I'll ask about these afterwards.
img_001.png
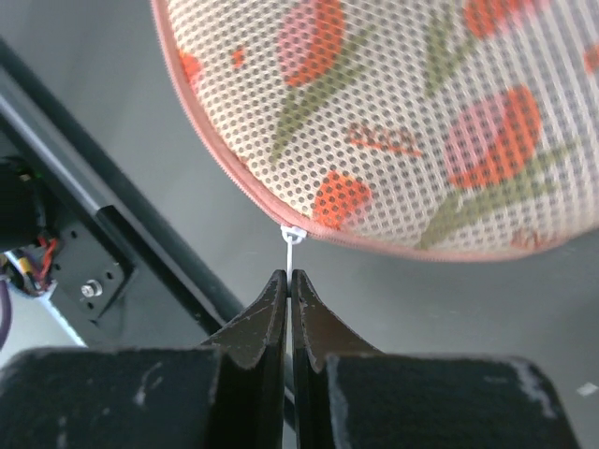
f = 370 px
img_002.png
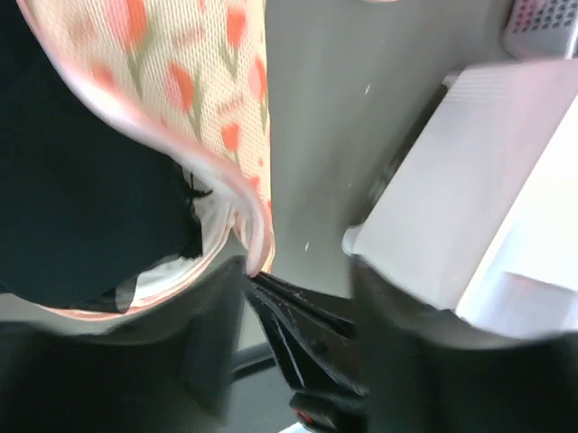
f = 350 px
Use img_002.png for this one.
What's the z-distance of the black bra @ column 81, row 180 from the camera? about 7.7 in
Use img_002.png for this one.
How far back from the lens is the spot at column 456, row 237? about 13.7 in
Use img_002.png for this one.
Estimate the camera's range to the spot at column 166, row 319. about 3.2 in
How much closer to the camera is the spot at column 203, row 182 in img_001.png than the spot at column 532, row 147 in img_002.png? 4.6 in
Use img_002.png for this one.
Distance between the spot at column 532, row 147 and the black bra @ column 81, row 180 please about 14.7 in
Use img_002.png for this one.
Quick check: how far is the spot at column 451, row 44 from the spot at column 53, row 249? about 19.4 in
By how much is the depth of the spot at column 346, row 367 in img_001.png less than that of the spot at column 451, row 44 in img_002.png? 16.7 in
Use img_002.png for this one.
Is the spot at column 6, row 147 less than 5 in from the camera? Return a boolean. false
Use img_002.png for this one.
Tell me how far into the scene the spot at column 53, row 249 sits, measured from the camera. about 7.6 in
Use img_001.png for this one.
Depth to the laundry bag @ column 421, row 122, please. about 4.4 in
